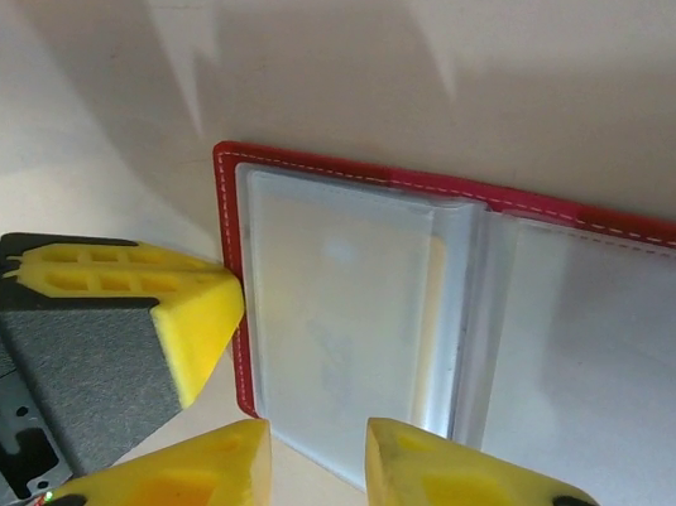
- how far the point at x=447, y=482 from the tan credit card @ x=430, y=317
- About 1.8 inches.
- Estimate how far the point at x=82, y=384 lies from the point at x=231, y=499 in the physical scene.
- About 3.1 inches.
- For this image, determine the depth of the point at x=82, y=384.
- About 4.8 inches.
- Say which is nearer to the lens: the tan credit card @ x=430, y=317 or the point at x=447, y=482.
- The point at x=447, y=482.
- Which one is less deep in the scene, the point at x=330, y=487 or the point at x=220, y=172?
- The point at x=220, y=172.
